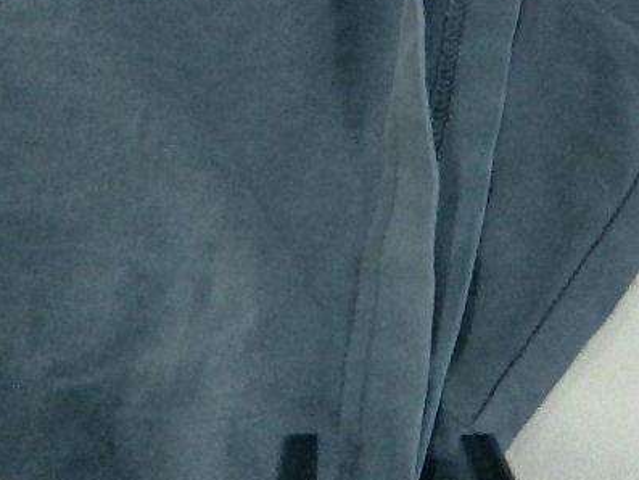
Operator: Tell me how far into the scene the hem at (422,303) sits, measured from the camera. [cm] Roughly is fine. Leave out the unit.
Robot: 24
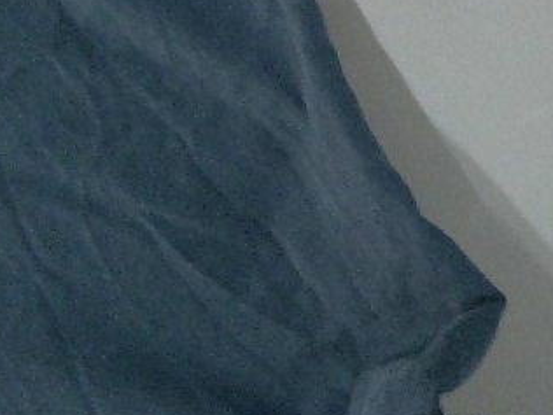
Operator: Tell me how far into the scene the cloth at (55,191) sits, measured from the camera. [cm] Roughly is fine. Leave out the unit.
Robot: 28
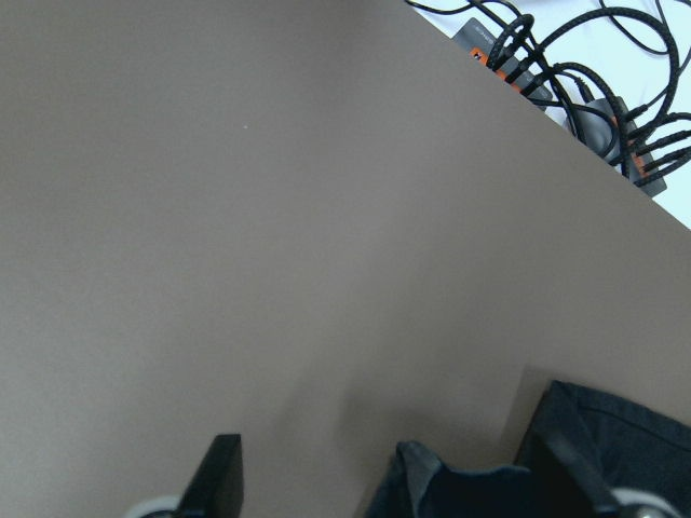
Operator: Tell me how far into the scene the garment at (617,444) sits, measured from the camera. [cm] Roughly is fine. Leave out the unit.
Robot: 28
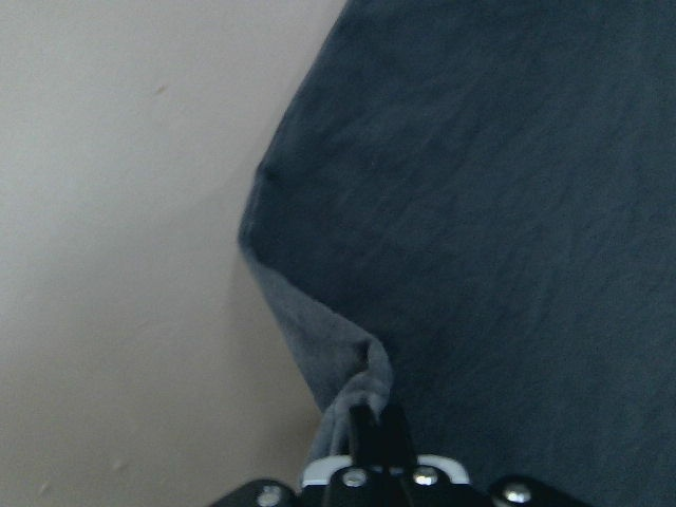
Operator: Tell me how far into the scene the surface at (24,420) sits, measured from the camera. [cm] Roughly is fine. Leave out the unit.
Robot: 17
